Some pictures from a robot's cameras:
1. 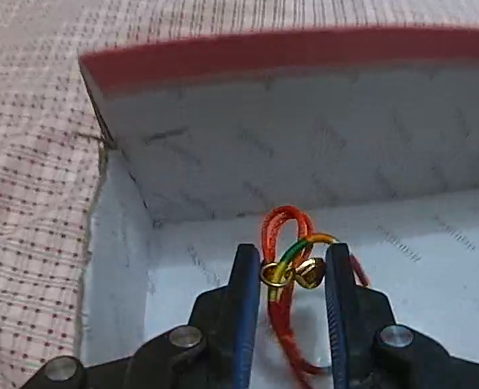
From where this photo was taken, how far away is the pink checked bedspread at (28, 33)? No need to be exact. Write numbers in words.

Twenty-five centimetres.

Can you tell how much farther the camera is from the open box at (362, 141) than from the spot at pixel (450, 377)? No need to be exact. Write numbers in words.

Eight centimetres.

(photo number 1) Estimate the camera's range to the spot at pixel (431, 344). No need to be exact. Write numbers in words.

Seven centimetres.

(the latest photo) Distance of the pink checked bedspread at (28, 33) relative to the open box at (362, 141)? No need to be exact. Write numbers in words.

Twenty-four centimetres.

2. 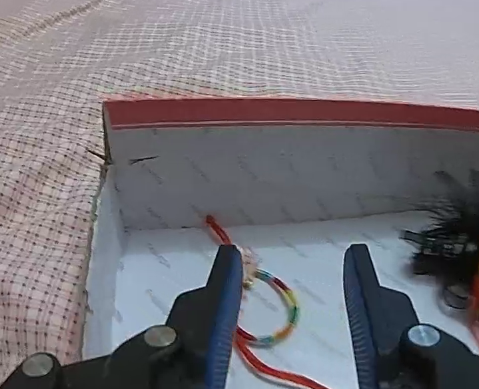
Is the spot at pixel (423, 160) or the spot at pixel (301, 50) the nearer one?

The spot at pixel (423, 160).

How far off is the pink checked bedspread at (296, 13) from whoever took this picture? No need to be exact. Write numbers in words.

Fifty-two centimetres.

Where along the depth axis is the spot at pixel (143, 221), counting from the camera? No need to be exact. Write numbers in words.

Twenty-four centimetres.

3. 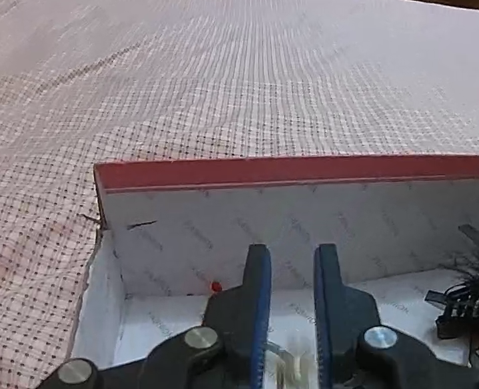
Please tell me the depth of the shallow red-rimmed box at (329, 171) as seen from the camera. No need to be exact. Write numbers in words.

Nineteen centimetres.

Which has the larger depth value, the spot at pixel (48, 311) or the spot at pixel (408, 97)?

The spot at pixel (408, 97).

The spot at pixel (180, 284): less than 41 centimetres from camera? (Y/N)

Y.

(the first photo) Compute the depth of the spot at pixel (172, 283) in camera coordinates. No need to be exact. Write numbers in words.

Fifteen centimetres.

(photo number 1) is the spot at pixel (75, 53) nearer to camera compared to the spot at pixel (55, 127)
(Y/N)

N.

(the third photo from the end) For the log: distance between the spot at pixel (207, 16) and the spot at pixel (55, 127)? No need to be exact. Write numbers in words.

Eleven centimetres.

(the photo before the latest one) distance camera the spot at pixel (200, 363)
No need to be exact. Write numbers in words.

Eight centimetres.

